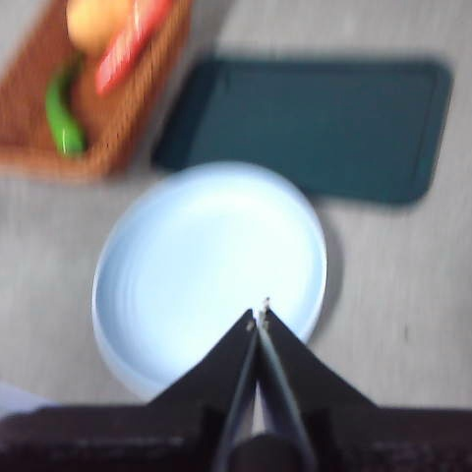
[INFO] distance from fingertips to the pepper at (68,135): 40.9 centimeters
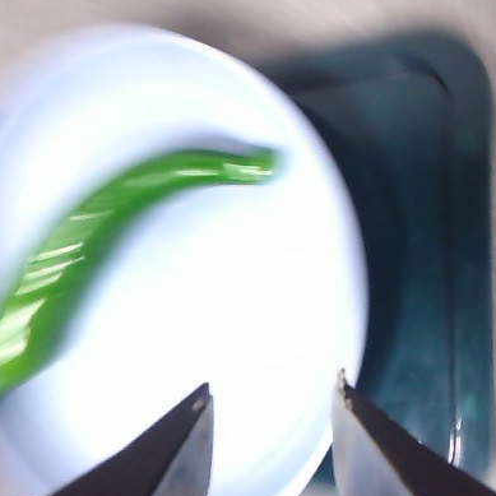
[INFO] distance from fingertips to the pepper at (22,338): 16.8 centimeters
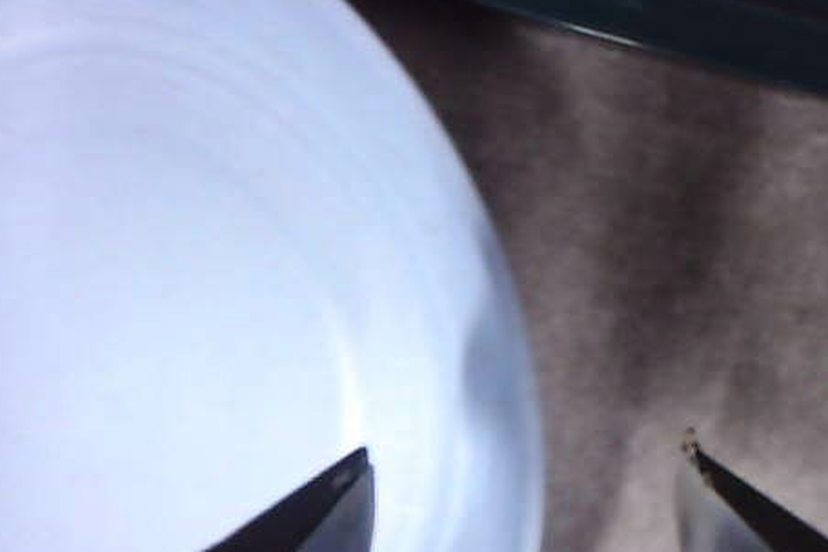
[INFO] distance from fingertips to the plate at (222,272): 8.3 centimeters
